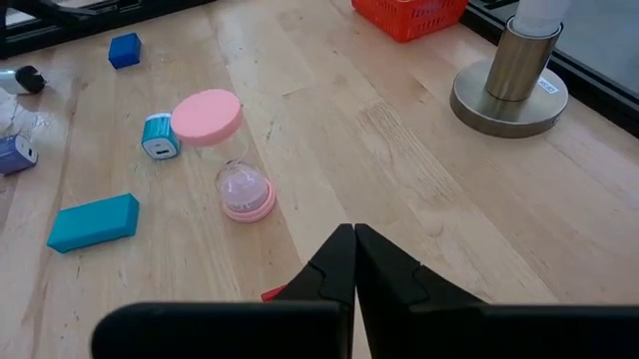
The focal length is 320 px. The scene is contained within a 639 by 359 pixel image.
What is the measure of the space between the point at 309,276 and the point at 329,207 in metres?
0.20

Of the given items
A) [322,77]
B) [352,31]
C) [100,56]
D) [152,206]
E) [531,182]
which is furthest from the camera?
[100,56]

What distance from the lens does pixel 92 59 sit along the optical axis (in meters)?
0.46

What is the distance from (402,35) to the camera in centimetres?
38.8

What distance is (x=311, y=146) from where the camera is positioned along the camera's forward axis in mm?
308

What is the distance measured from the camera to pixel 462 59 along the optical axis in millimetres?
367

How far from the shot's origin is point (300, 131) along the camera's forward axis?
0.32 meters

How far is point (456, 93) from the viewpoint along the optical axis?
1.011 ft

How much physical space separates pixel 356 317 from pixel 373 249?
14.3 centimetres

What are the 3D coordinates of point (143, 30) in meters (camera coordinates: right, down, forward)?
(-0.281, -0.238, 0.507)

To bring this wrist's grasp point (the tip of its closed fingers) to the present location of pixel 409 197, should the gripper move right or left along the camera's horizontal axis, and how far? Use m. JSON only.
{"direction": "right", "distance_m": 0.061}

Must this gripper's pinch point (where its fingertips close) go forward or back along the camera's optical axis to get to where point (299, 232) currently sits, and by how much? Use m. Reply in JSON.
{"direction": "forward", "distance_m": 0.142}

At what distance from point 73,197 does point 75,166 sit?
4.5 centimetres

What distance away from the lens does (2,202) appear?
11.99 inches

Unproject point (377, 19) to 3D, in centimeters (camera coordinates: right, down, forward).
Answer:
(7.4, -20.9, 41.7)

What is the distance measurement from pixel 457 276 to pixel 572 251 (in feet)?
0.27

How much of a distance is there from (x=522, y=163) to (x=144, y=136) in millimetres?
337

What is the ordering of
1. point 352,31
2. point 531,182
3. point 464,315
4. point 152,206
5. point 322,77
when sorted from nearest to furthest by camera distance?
point 464,315
point 531,182
point 152,206
point 322,77
point 352,31

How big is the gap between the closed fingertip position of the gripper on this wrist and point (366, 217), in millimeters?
146

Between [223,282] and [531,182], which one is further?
[531,182]

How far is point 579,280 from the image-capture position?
0.21 meters

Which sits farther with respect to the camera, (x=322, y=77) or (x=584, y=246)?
(x=322, y=77)

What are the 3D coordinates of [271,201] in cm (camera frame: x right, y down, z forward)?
(-4.1, 1.7, 26.4)

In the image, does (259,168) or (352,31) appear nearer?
(259,168)

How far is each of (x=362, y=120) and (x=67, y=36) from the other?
50.7cm

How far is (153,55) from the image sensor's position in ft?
1.49

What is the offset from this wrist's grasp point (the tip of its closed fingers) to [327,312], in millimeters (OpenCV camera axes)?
(-10, -4, -75)
